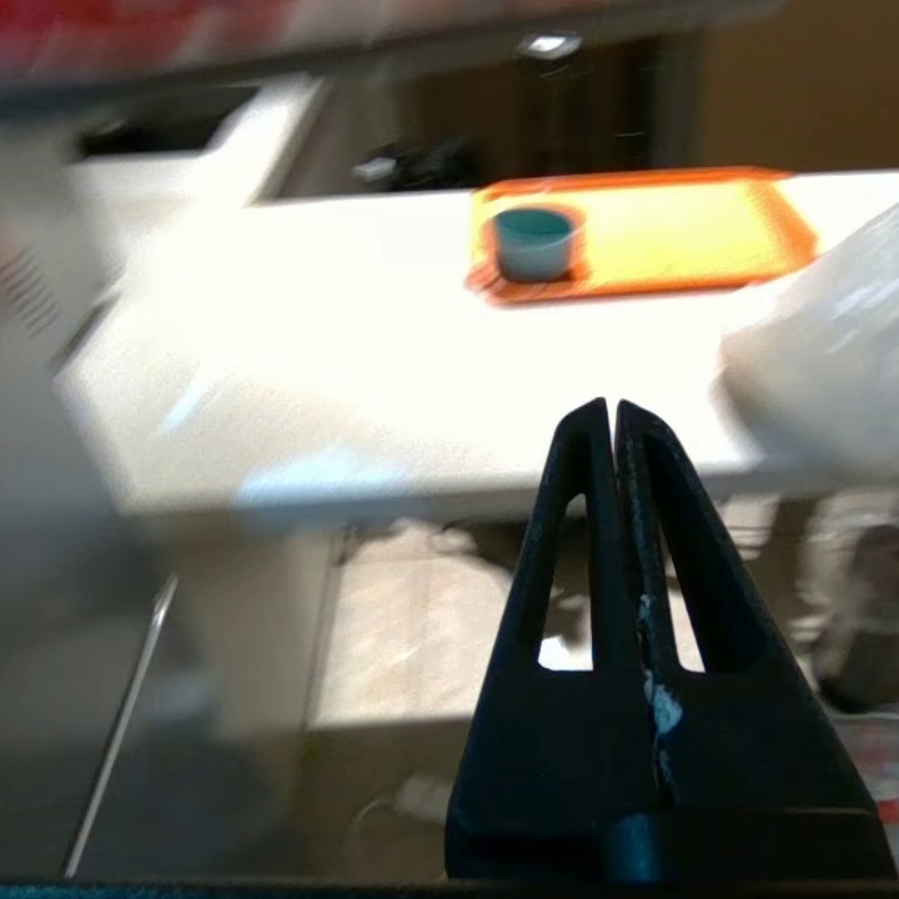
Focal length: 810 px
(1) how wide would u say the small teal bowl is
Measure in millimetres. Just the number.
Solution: 85
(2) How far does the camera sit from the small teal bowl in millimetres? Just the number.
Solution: 948
